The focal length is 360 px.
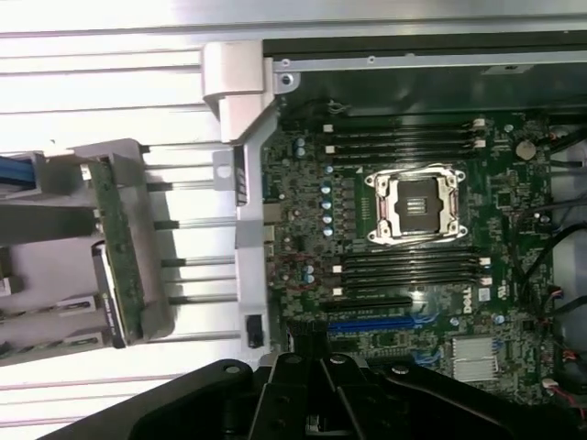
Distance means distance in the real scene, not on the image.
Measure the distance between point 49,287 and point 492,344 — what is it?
45.7cm

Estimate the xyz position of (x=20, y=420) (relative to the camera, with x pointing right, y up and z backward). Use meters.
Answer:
(-0.286, -0.207, -0.377)

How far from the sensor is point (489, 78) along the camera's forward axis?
0.884ft

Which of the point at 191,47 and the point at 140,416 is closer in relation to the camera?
the point at 140,416

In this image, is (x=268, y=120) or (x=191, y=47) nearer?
(x=268, y=120)

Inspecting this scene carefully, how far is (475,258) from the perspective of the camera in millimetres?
363

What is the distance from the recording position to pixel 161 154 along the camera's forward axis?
374 millimetres

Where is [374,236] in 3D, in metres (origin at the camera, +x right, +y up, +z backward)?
(0.082, -0.012, -0.363)

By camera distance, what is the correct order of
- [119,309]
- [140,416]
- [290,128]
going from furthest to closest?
1. [290,128]
2. [119,309]
3. [140,416]

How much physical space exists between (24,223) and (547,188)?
1.561ft

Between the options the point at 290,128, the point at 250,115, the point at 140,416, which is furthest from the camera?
the point at 290,128

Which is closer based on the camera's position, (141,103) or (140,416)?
(140,416)

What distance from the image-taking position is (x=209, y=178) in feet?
1.235

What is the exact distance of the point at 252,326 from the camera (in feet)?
0.699

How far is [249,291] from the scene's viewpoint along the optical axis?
211 mm

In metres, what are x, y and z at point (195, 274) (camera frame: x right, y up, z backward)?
(-0.102, -0.053, -0.380)

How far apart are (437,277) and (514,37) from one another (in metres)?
0.228

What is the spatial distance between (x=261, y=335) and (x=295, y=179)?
7.27 inches

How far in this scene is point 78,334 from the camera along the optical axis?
35.5cm

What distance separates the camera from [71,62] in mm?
368

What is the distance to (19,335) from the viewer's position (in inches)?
14.35

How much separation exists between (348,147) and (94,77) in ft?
0.889

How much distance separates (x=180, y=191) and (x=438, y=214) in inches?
10.47
